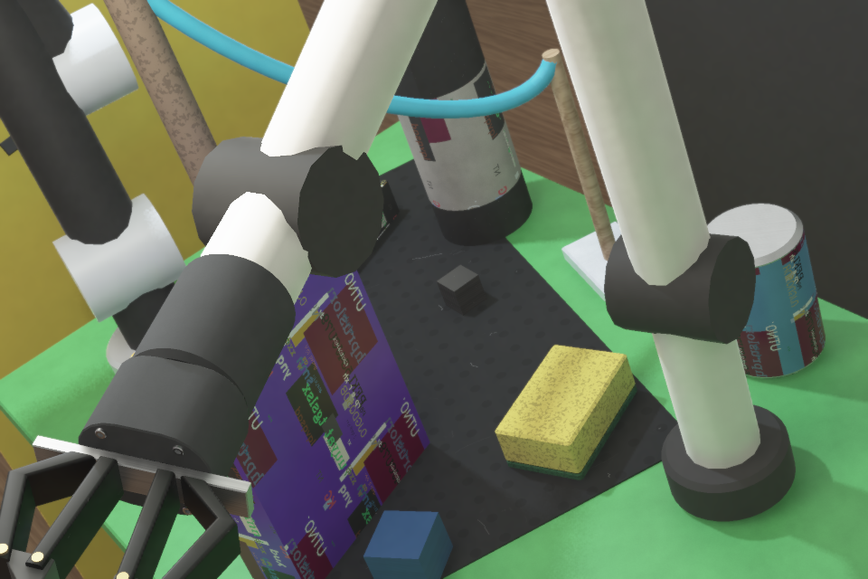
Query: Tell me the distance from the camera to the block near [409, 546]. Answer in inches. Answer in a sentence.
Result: Along the camera's viewing axis, the block near [409, 546] is 39.5 inches out.
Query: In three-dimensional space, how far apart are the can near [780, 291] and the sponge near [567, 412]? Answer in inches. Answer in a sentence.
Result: Going straight from the can near [780, 291] to the sponge near [567, 412] covers 6.8 inches.
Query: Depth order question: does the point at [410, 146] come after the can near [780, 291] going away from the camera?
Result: Yes.
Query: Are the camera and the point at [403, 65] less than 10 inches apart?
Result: No.
